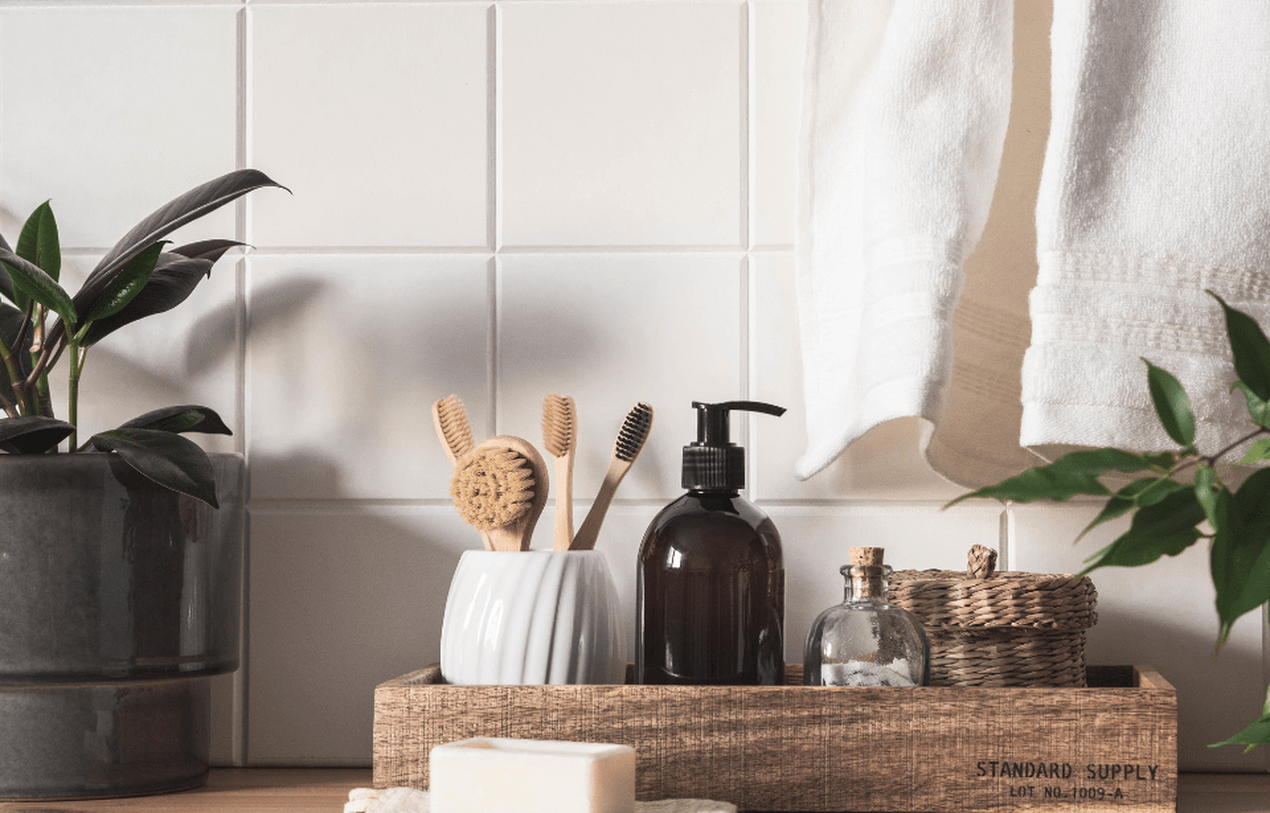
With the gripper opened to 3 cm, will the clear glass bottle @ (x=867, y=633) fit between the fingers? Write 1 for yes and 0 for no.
0

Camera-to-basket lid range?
I'd say 70.3 cm.

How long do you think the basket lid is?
Best guess, 10.5 cm.

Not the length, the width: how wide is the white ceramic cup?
Looks like 9.0 cm.

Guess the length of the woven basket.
It measures roughly 9.8 cm.

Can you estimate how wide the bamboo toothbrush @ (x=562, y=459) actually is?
Around 1.4 cm, I'd say.

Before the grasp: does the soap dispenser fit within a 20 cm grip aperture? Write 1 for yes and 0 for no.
1

